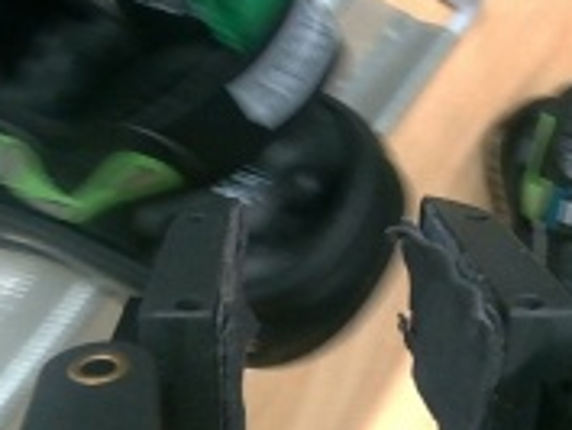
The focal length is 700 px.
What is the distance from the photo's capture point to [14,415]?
7.26 inches

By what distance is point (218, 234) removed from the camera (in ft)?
0.332

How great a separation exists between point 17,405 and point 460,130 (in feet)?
1.055

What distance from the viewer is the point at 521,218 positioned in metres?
0.373

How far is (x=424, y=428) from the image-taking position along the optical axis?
36.2 centimetres

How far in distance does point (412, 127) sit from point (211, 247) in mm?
353

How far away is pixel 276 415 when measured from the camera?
366 mm

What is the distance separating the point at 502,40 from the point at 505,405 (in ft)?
1.351

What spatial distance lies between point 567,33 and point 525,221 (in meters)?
0.158

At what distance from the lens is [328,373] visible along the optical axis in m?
0.374

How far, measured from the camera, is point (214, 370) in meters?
0.081

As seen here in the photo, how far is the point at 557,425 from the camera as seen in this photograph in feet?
0.269

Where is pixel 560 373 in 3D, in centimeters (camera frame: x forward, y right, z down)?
(8.3, 3.3, 1.9)

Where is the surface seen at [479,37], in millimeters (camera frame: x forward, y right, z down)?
(459, 124, -113)

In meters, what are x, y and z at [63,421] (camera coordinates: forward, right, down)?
(0.067, -0.022, 0.020)

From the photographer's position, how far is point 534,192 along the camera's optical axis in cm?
35.9
